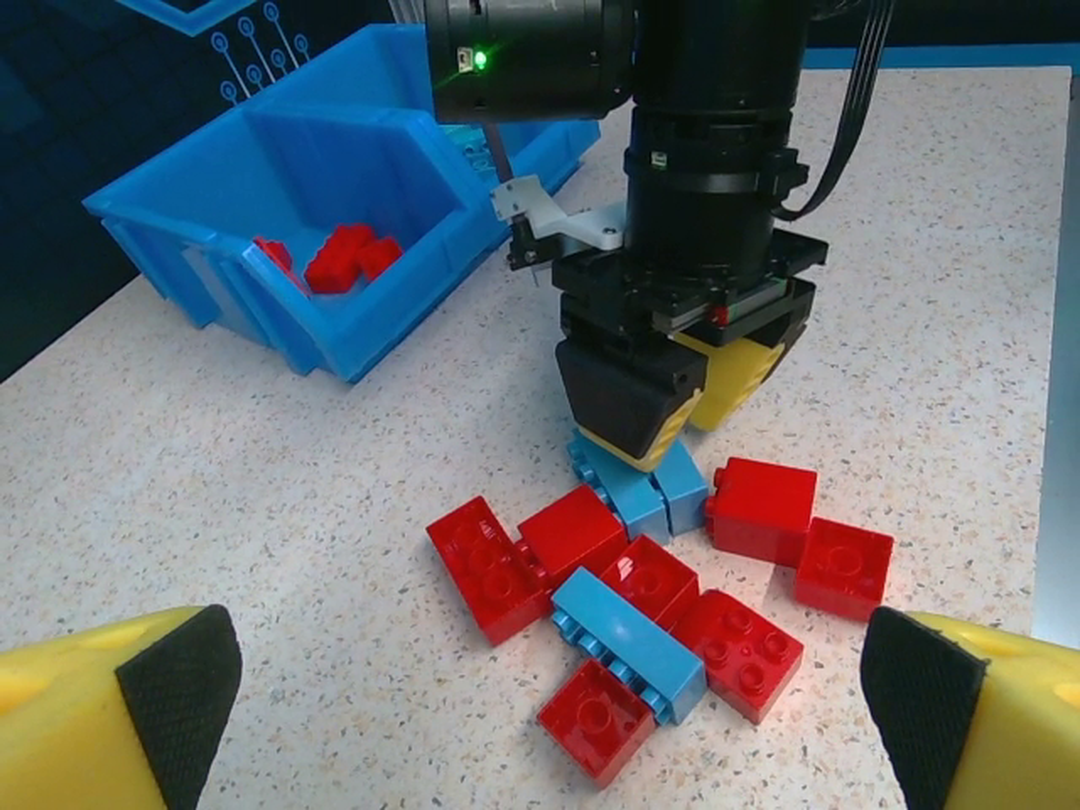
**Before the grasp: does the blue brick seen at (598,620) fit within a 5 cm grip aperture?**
Yes.

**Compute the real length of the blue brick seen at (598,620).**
6.7 cm.

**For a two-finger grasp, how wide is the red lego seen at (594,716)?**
3.4 cm wide.

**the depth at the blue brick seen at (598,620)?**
It's 26.0 cm away.

